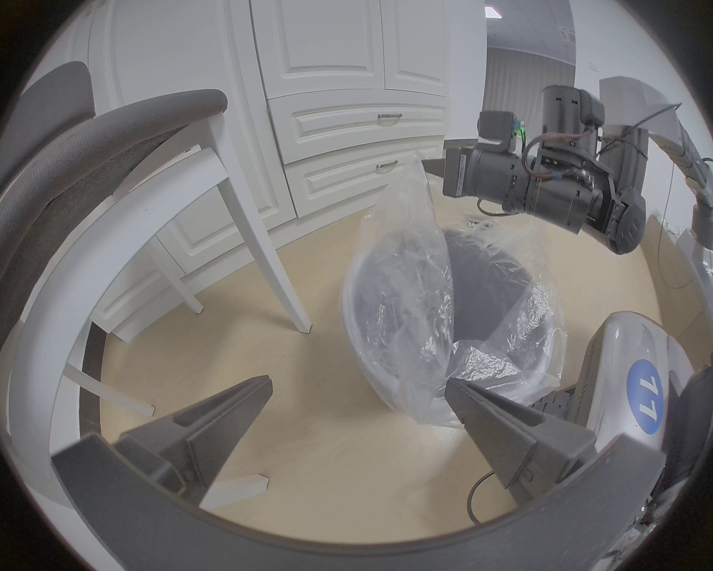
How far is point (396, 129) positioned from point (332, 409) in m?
0.86

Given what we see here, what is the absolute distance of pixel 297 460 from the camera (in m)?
0.26

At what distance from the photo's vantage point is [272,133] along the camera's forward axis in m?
0.40

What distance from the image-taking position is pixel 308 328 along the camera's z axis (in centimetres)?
42.2

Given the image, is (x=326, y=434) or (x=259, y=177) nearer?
(x=326, y=434)

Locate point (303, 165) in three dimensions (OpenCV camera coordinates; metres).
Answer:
(-0.156, -0.357, 0.505)

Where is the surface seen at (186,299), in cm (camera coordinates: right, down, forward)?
(-47.7, 3.8, 43.2)

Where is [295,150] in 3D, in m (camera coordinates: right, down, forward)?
(-0.168, -0.378, 0.454)

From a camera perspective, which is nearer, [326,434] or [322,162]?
[326,434]

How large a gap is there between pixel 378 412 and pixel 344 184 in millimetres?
676

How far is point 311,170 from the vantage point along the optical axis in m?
0.53

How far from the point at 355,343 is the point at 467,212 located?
2.728 feet

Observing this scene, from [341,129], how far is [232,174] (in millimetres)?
479

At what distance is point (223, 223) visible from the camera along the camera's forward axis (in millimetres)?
469

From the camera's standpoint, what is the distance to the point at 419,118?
23.11 inches

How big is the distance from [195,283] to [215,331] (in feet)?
0.67

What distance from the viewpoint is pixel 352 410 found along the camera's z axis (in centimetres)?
31.5

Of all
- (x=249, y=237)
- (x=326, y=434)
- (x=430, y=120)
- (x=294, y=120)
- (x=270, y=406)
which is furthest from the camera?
(x=430, y=120)

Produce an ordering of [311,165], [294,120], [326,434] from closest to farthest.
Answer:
[326,434] < [294,120] < [311,165]

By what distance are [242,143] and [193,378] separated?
23.46 inches

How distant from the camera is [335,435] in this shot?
287mm

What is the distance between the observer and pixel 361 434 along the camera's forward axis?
0.29 meters

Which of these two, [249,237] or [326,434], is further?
[326,434]
